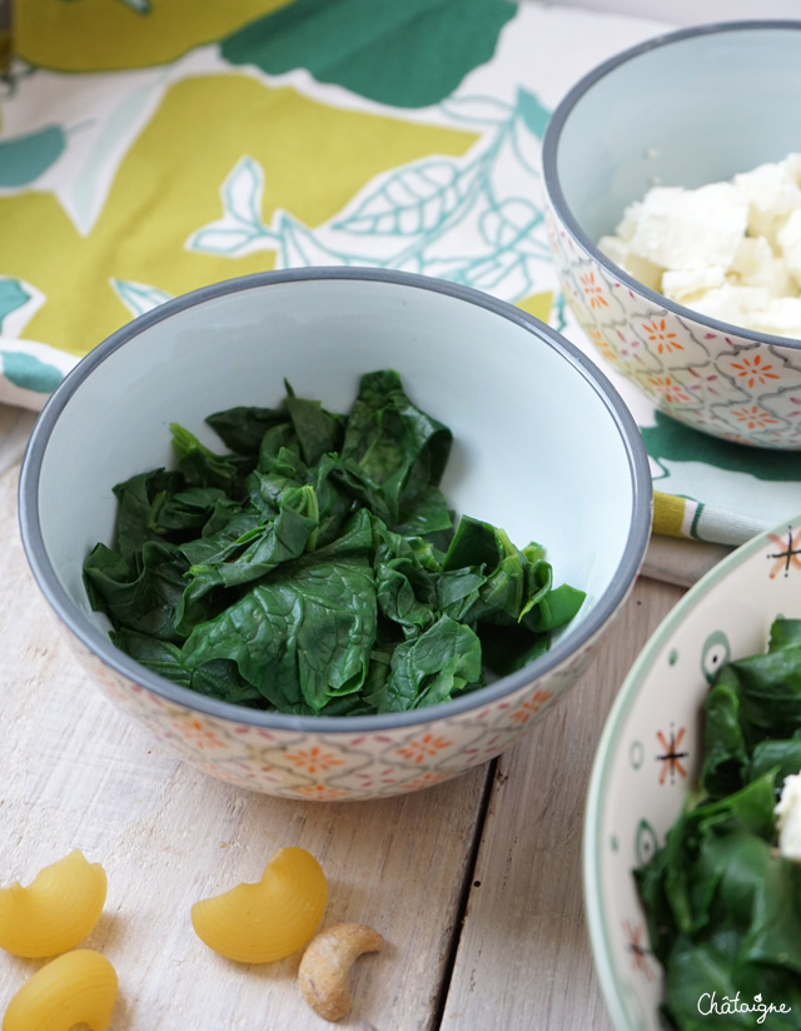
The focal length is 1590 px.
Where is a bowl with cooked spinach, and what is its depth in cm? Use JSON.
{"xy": [336, 523], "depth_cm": 39.2}
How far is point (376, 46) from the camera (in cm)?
55.0
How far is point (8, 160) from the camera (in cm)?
51.7
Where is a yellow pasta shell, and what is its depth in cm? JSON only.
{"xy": [265, 911], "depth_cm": 34.3}
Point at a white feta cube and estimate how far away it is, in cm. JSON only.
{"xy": [690, 227], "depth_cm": 41.9}
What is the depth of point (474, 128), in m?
0.528
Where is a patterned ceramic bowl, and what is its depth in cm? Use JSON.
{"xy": [491, 473], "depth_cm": 41.4}
